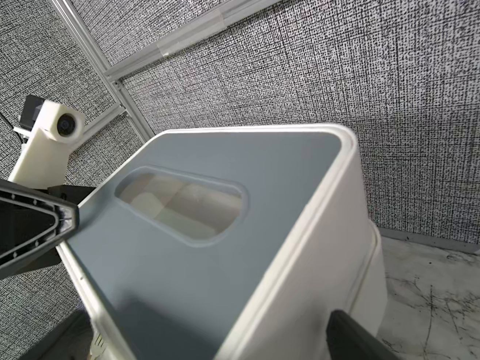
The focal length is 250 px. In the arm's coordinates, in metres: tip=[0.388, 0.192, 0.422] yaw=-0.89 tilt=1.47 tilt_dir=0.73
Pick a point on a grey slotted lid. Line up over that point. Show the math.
Grey slotted lid: pixel (209, 239)
Where the gripper would land: (211, 327)
Gap right in the picture: about 0.006 m
Gap up in the picture: about 0.028 m
Picture right, in the arm's axes = (cos(yaw), sin(yaw)) = (cos(-0.89), sin(-0.89)) = (0.629, -0.777)
Picture up, in the arm's axes = (-sin(yaw), cos(yaw)) = (0.777, 0.629)
Move = gap right * picture right + gap up * picture up = 0.006 * (0.629, -0.777) + 0.028 * (0.777, 0.629) = (0.026, 0.013) m
New position = tip + move = (0.388, 0.192) + (0.026, 0.013) = (0.414, 0.205) m
Length of the move = sqrt(0.026^2 + 0.013^2) = 0.029 m
Lined up before moving (within 0.02 m)? 0.029 >= 0.02, so no
